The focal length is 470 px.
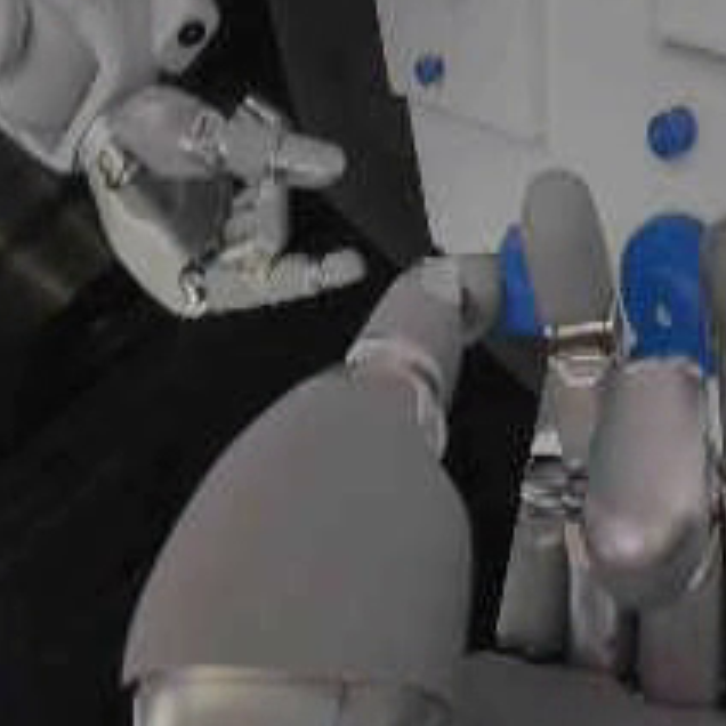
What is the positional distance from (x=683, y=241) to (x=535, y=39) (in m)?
0.094

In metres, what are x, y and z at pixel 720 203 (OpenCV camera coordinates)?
(0.123, -0.048, 0.128)

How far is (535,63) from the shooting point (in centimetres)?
17.9

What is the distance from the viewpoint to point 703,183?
0.133m

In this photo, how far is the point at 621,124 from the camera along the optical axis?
158mm

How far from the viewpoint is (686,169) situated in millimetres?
138

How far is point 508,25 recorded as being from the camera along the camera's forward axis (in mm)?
182

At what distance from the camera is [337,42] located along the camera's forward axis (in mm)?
395

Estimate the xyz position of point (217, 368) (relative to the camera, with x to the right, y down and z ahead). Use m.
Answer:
(-0.351, 0.007, 1.121)

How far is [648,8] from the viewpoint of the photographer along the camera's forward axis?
0.394 feet

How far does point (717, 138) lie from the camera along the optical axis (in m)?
0.121

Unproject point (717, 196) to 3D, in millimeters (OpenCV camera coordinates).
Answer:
(122, -50, 129)

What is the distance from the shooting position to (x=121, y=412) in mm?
1148
